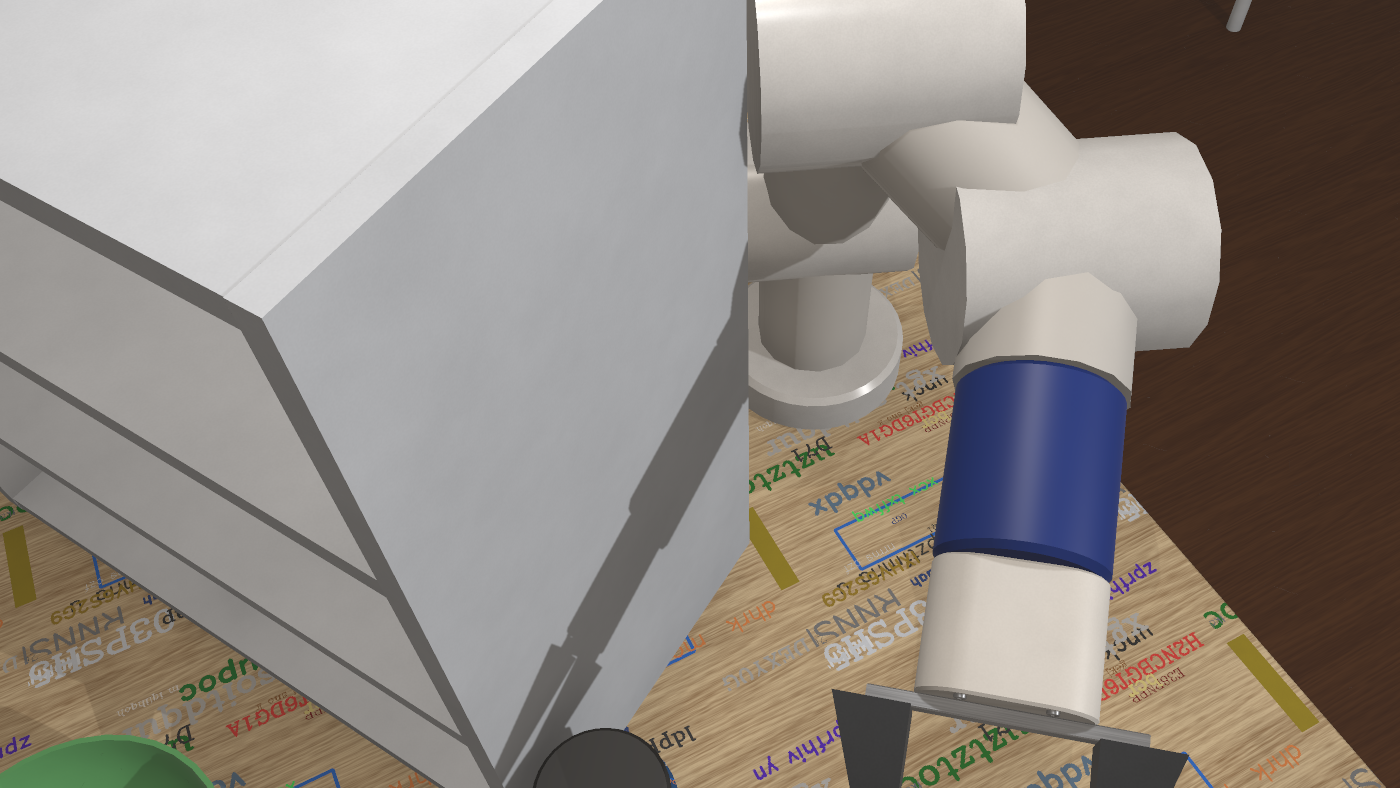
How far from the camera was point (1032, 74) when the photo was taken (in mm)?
2308

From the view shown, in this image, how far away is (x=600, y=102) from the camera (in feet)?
1.241

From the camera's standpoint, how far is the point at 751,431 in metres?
0.818

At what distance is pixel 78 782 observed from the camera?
65.2cm

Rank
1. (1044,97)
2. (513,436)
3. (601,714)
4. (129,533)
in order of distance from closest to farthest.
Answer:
1. (513,436)
2. (601,714)
3. (129,533)
4. (1044,97)

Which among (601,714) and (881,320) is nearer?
(601,714)

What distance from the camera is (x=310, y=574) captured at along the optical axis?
22.82 inches

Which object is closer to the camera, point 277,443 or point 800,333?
point 277,443

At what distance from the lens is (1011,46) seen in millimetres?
462

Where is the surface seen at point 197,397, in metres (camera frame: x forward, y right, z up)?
(0.460, -0.196, -0.001)

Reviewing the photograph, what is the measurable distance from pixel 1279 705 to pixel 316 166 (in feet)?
2.052

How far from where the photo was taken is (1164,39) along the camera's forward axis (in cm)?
235.7

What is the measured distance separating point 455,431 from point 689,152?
0.144 metres

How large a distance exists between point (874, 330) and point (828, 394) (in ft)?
0.214

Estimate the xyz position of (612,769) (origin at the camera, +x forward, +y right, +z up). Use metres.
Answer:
(0.556, -0.041, -0.177)

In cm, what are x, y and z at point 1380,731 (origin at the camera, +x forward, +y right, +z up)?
(151.3, 87.2, -43.2)

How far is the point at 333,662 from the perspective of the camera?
0.712 meters

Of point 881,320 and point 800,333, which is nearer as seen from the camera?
point 800,333

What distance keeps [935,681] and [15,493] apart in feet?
2.127

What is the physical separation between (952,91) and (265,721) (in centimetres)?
53.4

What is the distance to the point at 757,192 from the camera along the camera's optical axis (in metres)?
0.675

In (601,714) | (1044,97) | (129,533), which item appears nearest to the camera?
(601,714)

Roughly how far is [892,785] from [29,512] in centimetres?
63.5
